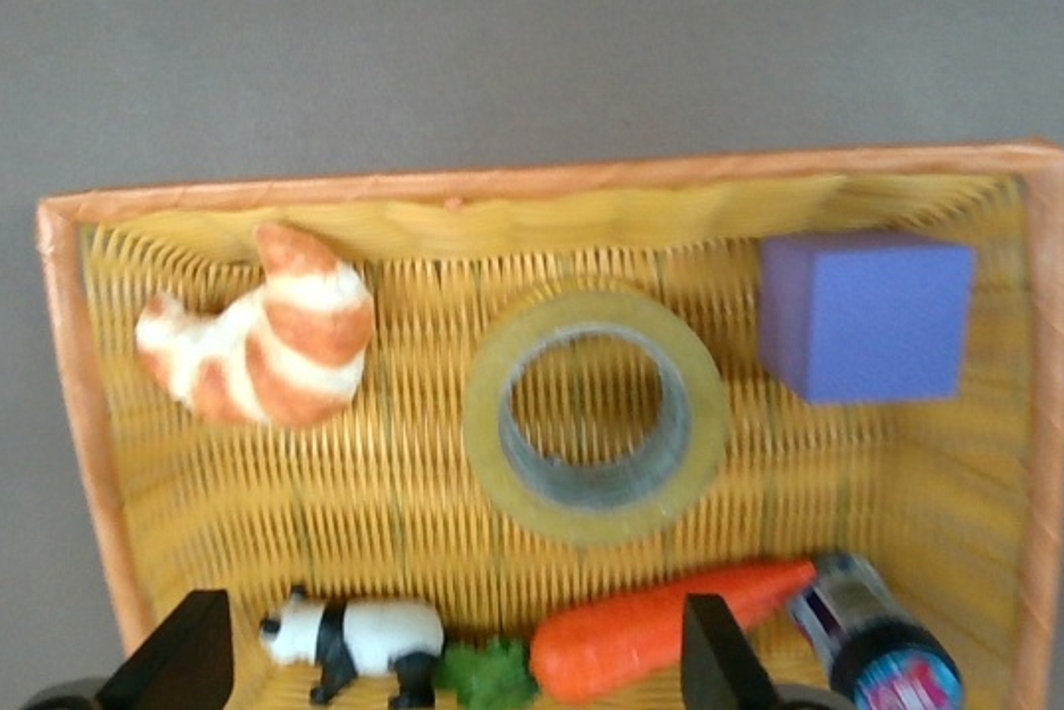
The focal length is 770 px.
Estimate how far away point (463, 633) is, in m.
0.39
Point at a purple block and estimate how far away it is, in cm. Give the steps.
Pixel: (865, 309)
Edge pixels: (760, 317), (966, 317)
Size in the image = 966 - 760 = 206 px
True size: about 8.1 cm
Distance from the camera = focal length * true size / size in the image = 770 * 8.1 / 206 = 30.3 cm
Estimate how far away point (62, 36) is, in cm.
33.7
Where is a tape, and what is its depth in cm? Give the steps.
Pixel: (620, 499)
Edge pixels: (463, 416), (728, 416)
Size in the image = 728 - 463 = 265 px
True size: about 11.1 cm
Distance from the camera = focal length * true size / size in the image = 770 * 11.1 / 265 = 32.3 cm
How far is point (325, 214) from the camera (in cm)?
30.4
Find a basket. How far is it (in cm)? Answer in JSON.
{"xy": [944, 489], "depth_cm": 35.0}
